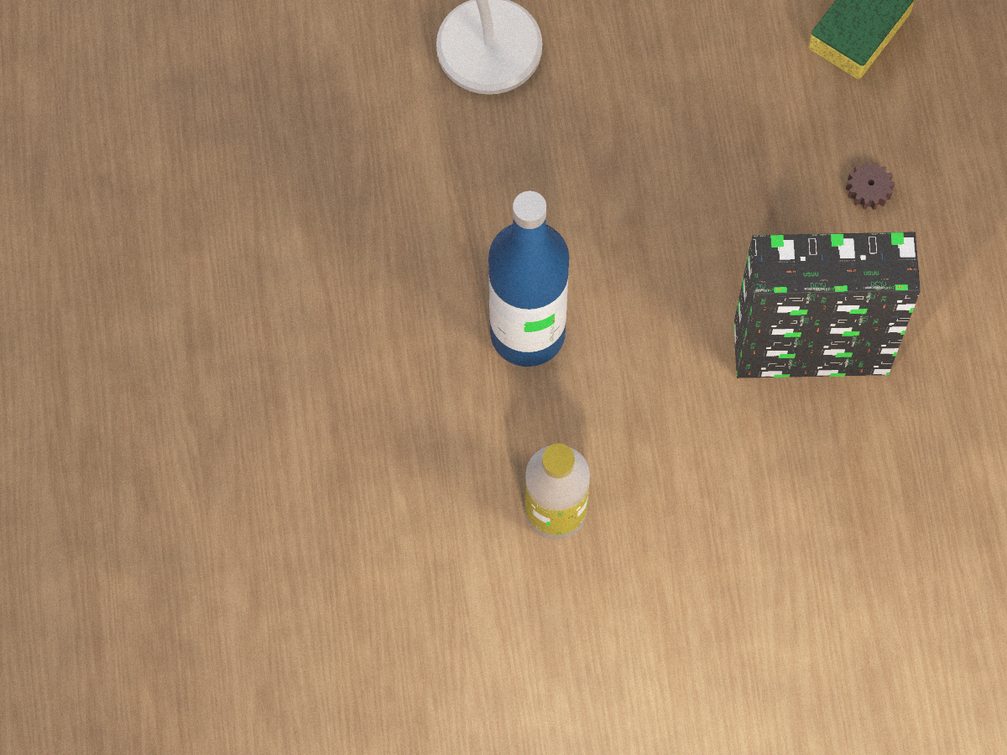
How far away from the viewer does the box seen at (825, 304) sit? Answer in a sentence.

The range from the camera to the box seen at (825, 304) is 2.42 meters.

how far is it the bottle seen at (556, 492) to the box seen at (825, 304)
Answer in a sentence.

The bottle seen at (556, 492) and the box seen at (825, 304) are 0.31 meters apart.

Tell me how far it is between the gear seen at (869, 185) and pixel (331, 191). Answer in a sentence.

Going straight from the gear seen at (869, 185) to pixel (331, 191) covers 0.55 meters.

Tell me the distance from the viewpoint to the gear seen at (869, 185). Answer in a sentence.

From the viewpoint of this photo, the gear seen at (869, 185) is 2.65 meters away.

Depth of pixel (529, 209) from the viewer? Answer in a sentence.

From the viewpoint of this photo, pixel (529, 209) is 2.33 meters away.

